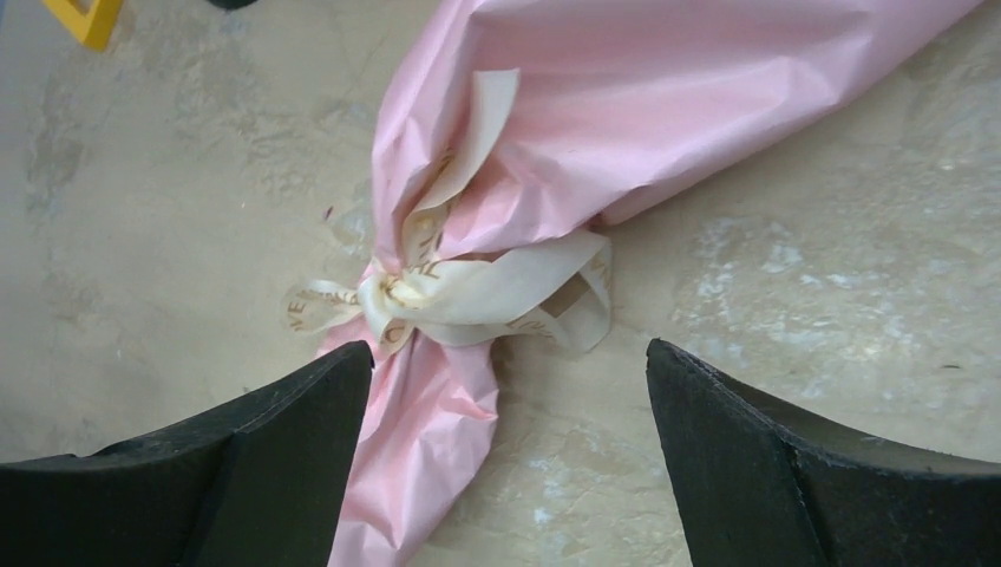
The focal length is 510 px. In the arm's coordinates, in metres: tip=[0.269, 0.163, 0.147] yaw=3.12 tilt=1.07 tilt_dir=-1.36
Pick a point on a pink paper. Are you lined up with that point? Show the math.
Pink paper: at (672, 83)
Where the gripper would land if lowered vertically: (604, 389)
Gap right in the image ≈ 0.051 m
Gap up in the image ≈ 0.103 m
Image right, in the arm's axes = (cos(yaw), sin(yaw)) = (cos(3.12), sin(3.12)) = (-1.000, 0.022)
Image up, in the arm's axes = (-sin(yaw), cos(yaw)) = (-0.022, -1.000)
Move = gap right * image right + gap up * image up = 0.051 * (-1.000, 0.022) + 0.103 * (-0.022, -1.000) = (-0.053, -0.102) m
Target = tip + move = (0.269, 0.163) + (-0.053, -0.102) = (0.216, 0.061) m
Distance to move = sqrt((-0.053)^2 + (-0.102)^2) = 0.115 m
Lined up (within 0.02 m)? 0.115 >= 0.02, so no
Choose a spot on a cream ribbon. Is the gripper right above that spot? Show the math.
Cream ribbon: at (470, 301)
Where the gripper would land if lowered vertically: (604, 389)
Gap right in the image ≈ -0.035 m
Gap up in the image ≈ 0.034 m
Image right, in the arm's axes = (cos(yaw), sin(yaw)) = (cos(3.12), sin(3.12)) = (-1.000, 0.022)
Image up, in the arm's axes = (-sin(yaw), cos(yaw)) = (-0.022, -1.000)
Move = gap right * image right + gap up * image up = -0.035 * (-1.000, 0.022) + 0.034 * (-0.022, -1.000) = (0.034, -0.035) m
Target = tip + move = (0.269, 0.163) + (0.034, -0.035) = (0.303, 0.128) m
Distance to move = sqrt(0.034^2 + (-0.035)^2) = 0.049 m
Lined up (within 0.02 m)? 0.049 >= 0.02, so no
